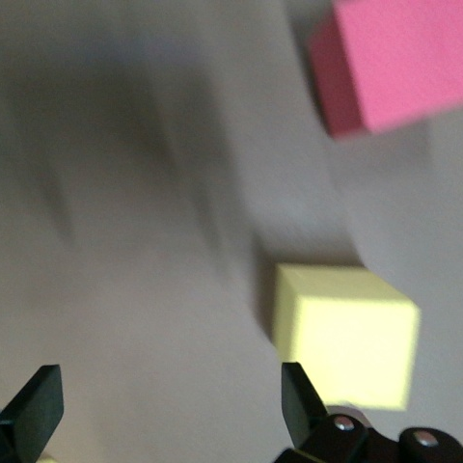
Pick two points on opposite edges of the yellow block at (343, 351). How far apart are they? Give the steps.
Real size ≈ 8.4 cm
Opposite edges: (340, 403), (349, 267)
Size in the image = √((349 − 340)² + (403 − 267)²) = 136 px
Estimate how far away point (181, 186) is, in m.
0.243
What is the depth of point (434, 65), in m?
0.168
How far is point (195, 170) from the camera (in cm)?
24.1
